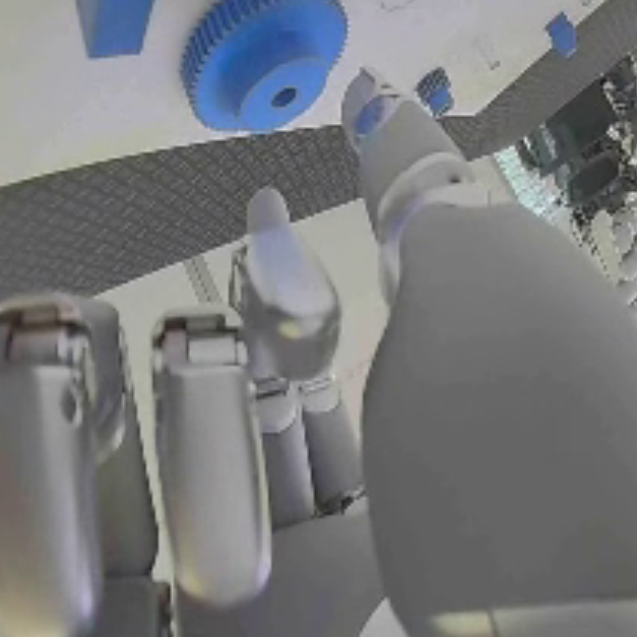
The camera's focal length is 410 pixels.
Prompt: How far into the scene is pixel <263, 71>, counting from the camera?
Response: Approx. 0.116 meters

Prompt: Camera distance of the gear at <266, 50>?
Response: Approx. 0.115 meters

Prompt: Estimate depth: pixel <28, 156>.
Response: Approx. 0.120 meters

Prompt: need distance the gear at <266, 50> to pixel <263, 71>
Response: Approx. 0.005 meters

Prompt: Which is closest to the camera between pixel <470, 7> and pixel <586, 53>?
Response: Pixel <470, 7>

Prompt: Which is closest to the camera between pixel <476, 120> and pixel <129, 108>?
Response: Pixel <129, 108>

Prompt: Tell me how far it is between pixel <28, 156> and pixel <129, 108>.
Response: Approx. 0.038 meters

